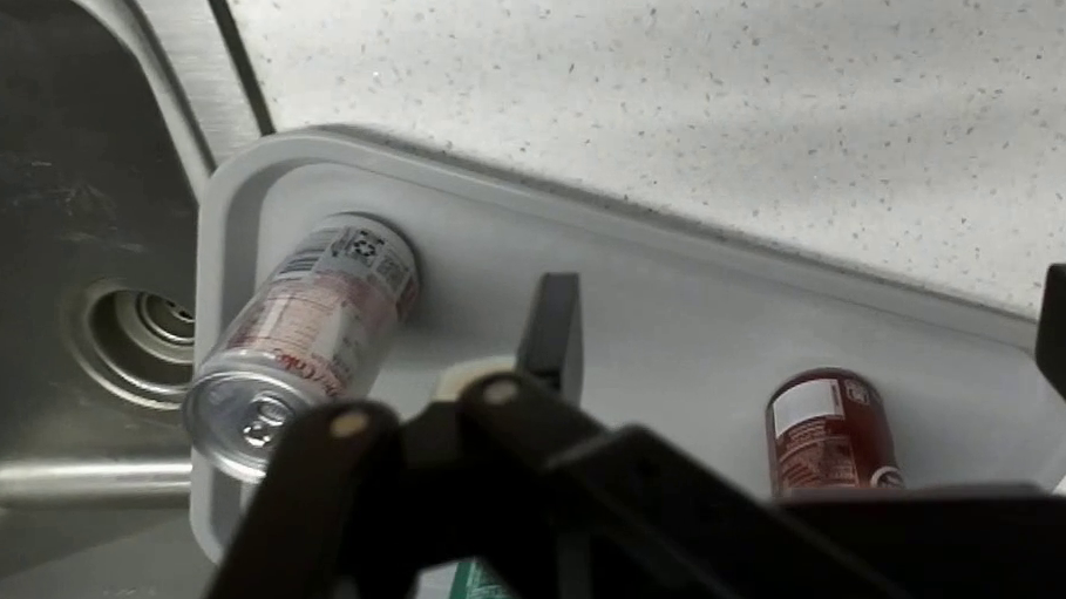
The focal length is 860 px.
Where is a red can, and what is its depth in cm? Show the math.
Location: (827, 433)
Endpoints: (767, 435), (888, 426)
Span in pixels = sqrt((888 - 767)^2 + (435 - 426)^2) = 121 px
True span ≈ 5.4 cm
Depth = focal length * true span / span in pixels = 860 * 5.4 / 121 = 38.4 cm
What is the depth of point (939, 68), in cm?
33.5
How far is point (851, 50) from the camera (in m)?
0.333
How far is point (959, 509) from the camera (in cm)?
9.2
